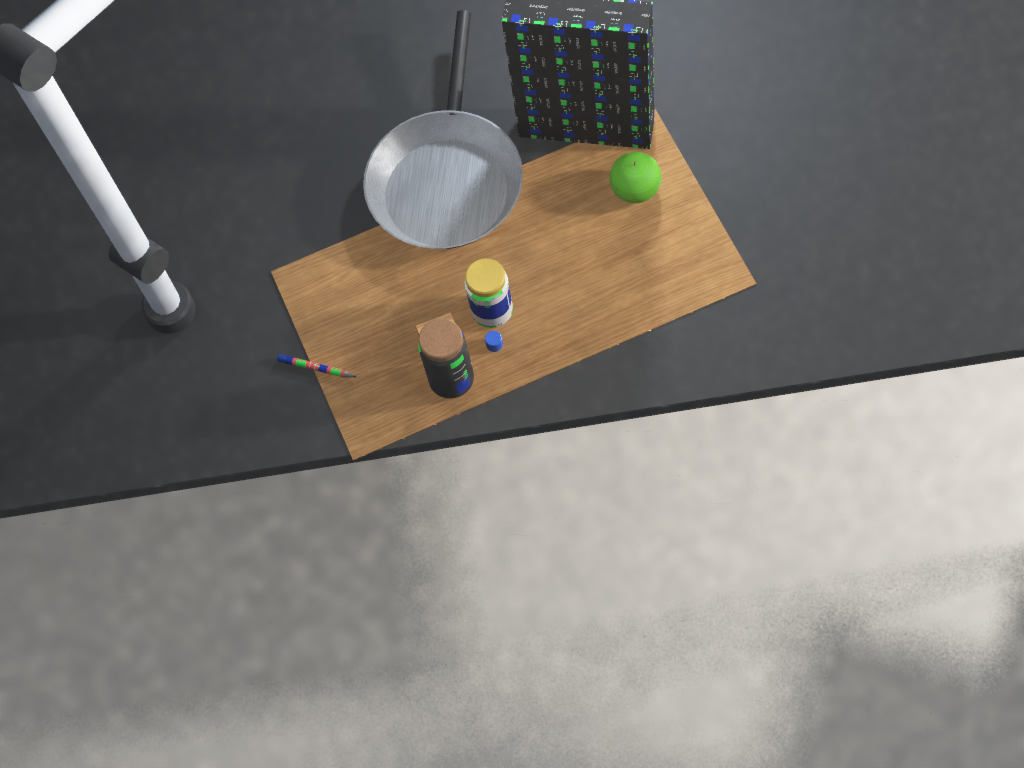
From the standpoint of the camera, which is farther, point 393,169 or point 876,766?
point 876,766

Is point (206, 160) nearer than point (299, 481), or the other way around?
point (206, 160)

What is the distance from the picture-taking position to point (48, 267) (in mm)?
2639

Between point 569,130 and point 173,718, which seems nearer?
point 569,130

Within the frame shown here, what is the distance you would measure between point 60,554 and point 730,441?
133.0 centimetres

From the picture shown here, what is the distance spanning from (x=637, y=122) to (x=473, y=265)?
1.141 feet

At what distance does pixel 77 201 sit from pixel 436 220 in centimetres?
56.5

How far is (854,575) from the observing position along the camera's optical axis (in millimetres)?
3248

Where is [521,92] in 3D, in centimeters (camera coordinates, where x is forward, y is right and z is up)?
(254.8, 1.4, 42.8)

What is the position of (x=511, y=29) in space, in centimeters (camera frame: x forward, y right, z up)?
(240.9, -0.1, 49.2)

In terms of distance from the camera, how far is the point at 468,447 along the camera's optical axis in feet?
11.23

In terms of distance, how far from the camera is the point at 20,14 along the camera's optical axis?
2844 mm

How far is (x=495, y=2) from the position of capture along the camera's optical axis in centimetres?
277.4

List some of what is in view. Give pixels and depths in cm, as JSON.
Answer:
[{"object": "box", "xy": [582, 70], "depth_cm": 247.1}, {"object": "jar", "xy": [488, 293], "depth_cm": 243.1}]

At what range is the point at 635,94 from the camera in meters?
2.50

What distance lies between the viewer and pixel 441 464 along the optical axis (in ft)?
11.19

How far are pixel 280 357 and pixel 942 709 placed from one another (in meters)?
1.41

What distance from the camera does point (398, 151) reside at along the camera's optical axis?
2650 mm
